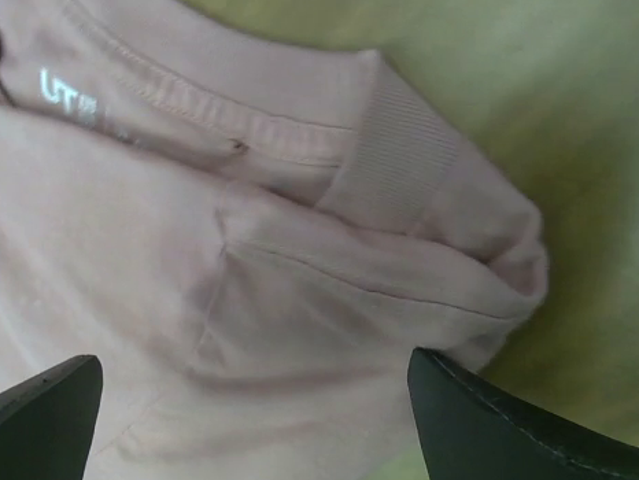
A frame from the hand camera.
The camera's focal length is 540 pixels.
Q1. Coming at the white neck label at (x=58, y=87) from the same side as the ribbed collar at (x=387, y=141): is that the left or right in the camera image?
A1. right

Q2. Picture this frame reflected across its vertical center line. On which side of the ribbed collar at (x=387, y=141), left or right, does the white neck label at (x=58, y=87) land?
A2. right

